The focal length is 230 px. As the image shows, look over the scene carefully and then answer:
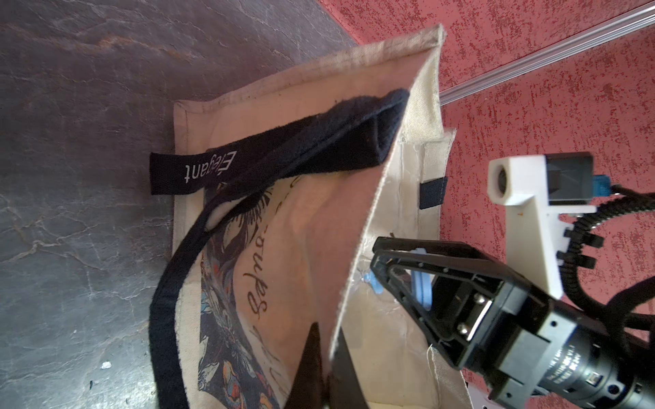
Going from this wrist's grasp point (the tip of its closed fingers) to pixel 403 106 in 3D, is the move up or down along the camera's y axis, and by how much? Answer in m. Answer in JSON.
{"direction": "up", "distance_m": 0.089}

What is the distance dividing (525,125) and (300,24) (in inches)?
27.31

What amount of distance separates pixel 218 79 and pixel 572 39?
2.877 feet

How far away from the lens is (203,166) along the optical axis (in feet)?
0.662

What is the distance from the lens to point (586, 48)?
601 millimetres

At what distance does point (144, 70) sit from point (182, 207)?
14.2 centimetres

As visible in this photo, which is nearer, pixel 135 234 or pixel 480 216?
pixel 135 234

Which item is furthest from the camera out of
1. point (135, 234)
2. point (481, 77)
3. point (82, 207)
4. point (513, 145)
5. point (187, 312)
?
point (481, 77)

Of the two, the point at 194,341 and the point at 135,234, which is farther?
the point at 194,341

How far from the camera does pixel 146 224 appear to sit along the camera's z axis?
230 millimetres

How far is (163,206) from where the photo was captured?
241mm

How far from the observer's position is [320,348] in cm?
7.8

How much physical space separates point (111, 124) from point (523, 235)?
1.184 feet

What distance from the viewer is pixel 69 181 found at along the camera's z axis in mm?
195

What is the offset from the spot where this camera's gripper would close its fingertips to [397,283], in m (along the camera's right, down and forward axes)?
(0.053, 0.006, 0.074)

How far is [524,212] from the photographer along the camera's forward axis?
157 mm

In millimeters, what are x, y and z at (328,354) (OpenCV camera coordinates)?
(1, 46, 74)

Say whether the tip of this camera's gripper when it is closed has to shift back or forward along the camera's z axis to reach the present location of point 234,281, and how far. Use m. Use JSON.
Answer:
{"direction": "forward", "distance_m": 0.044}

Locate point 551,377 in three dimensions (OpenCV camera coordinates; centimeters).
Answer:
(14.4, 10.4, 14.5)

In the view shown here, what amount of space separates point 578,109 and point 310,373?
904 mm

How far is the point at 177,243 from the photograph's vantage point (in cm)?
24.2

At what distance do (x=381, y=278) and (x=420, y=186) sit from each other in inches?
5.80

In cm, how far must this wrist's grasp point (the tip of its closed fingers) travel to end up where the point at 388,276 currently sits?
9.2

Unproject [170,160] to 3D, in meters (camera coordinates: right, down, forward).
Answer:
(-0.158, -0.040, 0.234)

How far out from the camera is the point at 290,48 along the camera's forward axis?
1.315 feet

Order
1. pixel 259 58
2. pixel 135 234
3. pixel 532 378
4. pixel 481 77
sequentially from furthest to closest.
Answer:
1. pixel 481 77
2. pixel 259 58
3. pixel 135 234
4. pixel 532 378

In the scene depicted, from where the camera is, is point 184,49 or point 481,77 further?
point 481,77
